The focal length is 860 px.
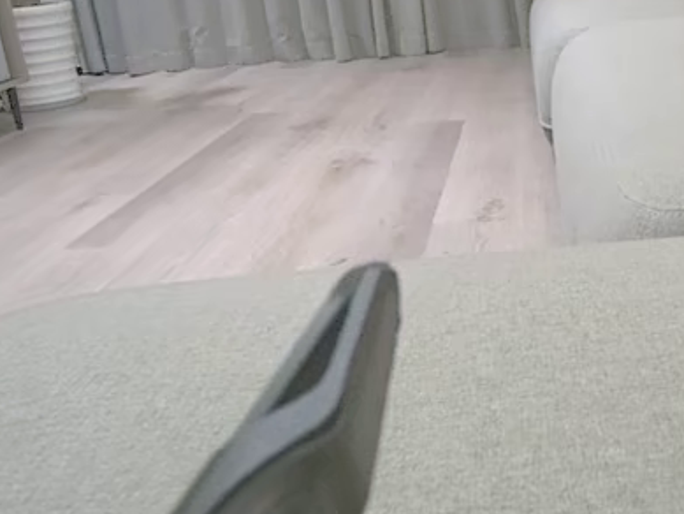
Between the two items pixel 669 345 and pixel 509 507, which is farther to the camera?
pixel 669 345

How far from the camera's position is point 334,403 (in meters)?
0.082

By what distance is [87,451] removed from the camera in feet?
1.232

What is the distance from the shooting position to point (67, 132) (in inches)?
113.71

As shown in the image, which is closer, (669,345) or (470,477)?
(470,477)

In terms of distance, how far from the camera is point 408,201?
182.3cm

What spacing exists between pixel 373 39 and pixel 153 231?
215.1 centimetres

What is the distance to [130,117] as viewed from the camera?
10.063 feet

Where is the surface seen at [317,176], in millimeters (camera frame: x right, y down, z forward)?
(-52, -189, 2092)

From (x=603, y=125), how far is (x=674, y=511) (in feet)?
2.350

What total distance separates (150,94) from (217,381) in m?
3.167

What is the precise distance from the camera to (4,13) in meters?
2.974

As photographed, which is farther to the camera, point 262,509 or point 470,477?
point 470,477

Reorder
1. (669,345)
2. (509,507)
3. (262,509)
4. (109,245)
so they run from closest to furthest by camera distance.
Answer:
1. (262,509)
2. (509,507)
3. (669,345)
4. (109,245)

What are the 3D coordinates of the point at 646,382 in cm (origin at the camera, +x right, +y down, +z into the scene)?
(12.0, 5.1, 33.1)

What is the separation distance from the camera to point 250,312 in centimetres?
48.5

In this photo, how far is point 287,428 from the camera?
8.1cm

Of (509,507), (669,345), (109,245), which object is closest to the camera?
(509,507)

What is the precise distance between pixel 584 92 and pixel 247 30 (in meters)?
2.939

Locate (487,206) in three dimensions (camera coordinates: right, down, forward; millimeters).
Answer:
(292, -101, 1730)

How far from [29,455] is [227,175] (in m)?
1.864

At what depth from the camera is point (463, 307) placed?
43.5cm

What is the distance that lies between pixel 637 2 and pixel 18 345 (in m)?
1.685
